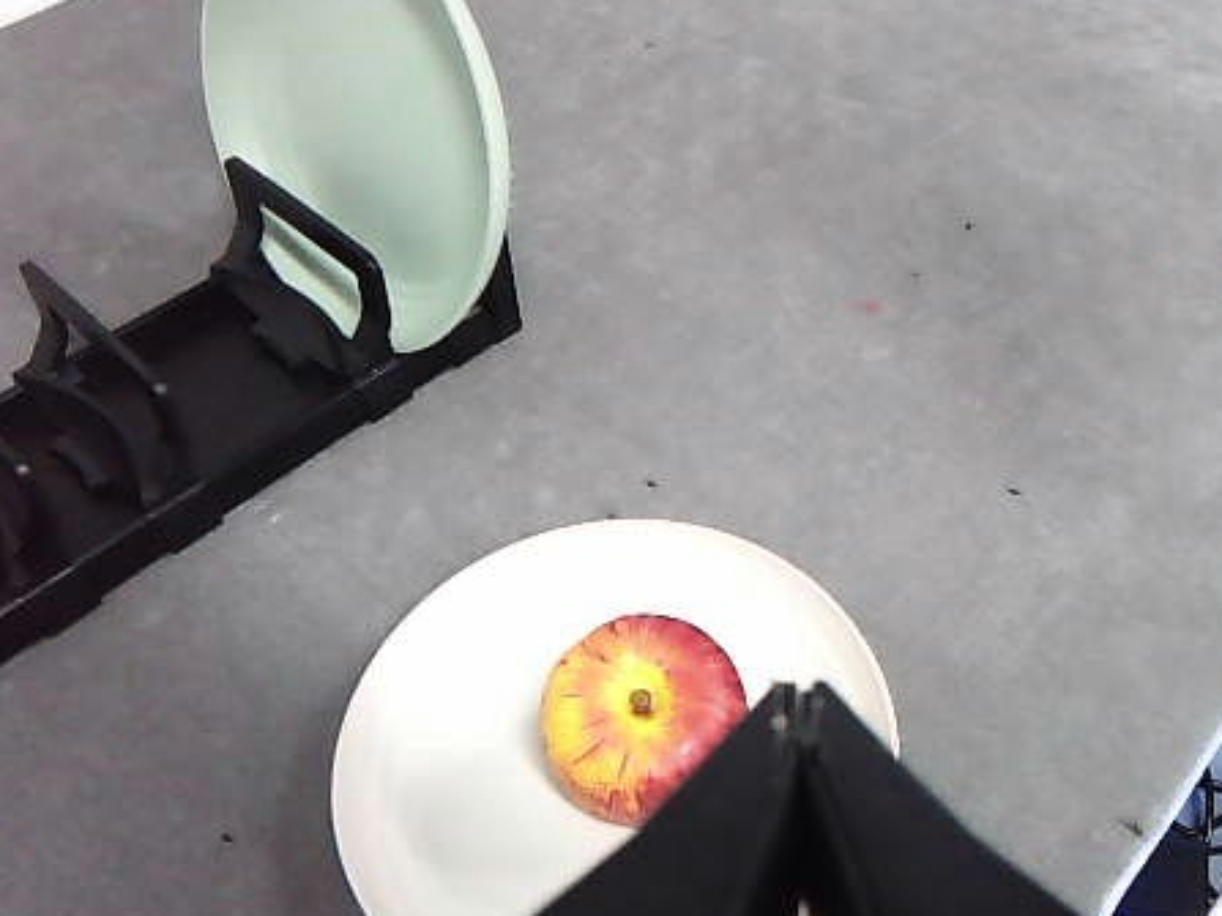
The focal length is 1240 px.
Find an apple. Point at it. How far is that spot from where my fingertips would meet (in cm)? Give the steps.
Where the fingertips would meet: pixel (798, 723), depth ≈ 13.3 cm
Apple: pixel (643, 695), depth ≈ 46.8 cm
Ahead = object depth − fingertip depth = 46.8 − 13.3 = 33.5 cm
Right of the fingertips ≈ -5.9 cm
Down from the fingertips ≈ 5.7 cm
Distance = √(ahead² + right² + down²) = √(33.5² + (-5.9)² + 5.7²) = 34.5 cm
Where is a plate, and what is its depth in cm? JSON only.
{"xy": [351, 80], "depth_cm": 56.1}
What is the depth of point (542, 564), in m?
0.506
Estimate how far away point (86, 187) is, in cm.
65.9
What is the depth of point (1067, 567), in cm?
54.3
